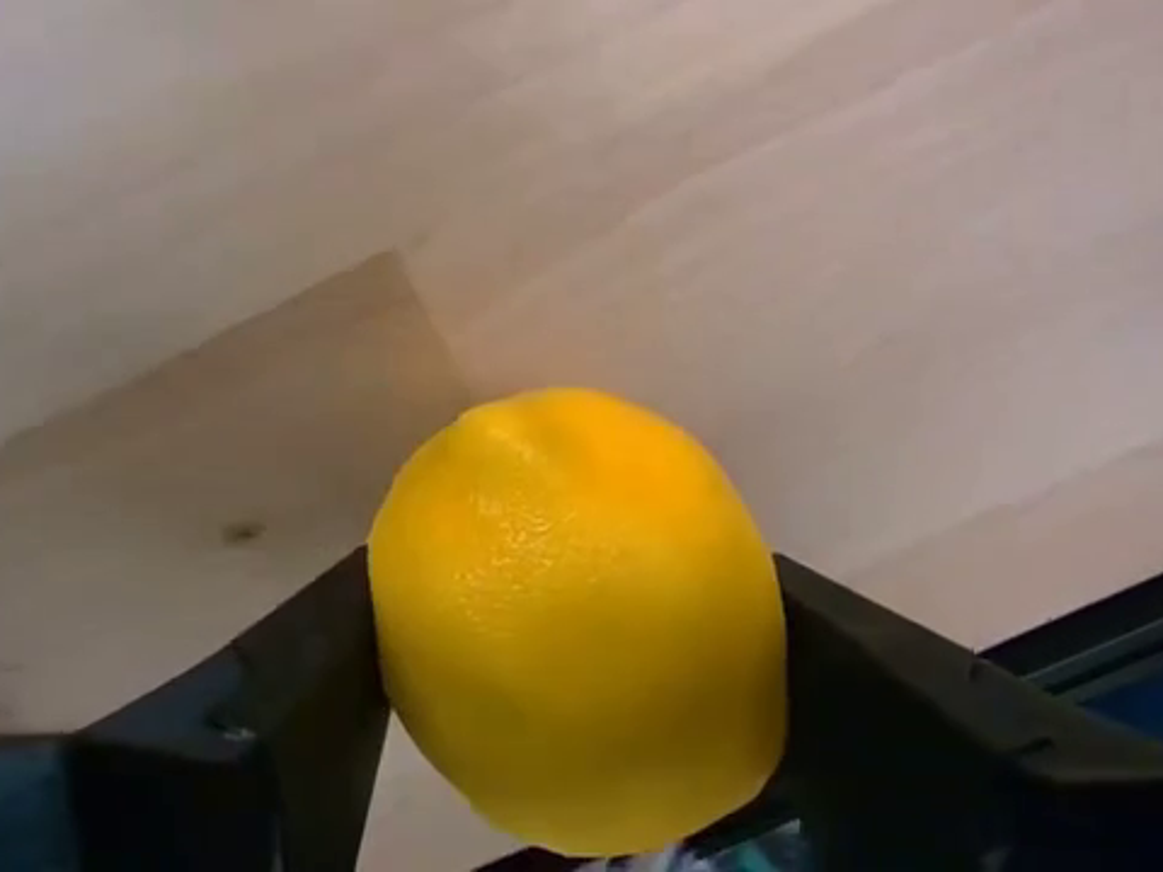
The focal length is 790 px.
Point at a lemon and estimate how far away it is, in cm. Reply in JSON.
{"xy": [575, 577], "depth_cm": 7.7}
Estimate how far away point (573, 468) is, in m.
0.081
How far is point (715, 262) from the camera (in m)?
0.105
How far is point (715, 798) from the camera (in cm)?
8.5
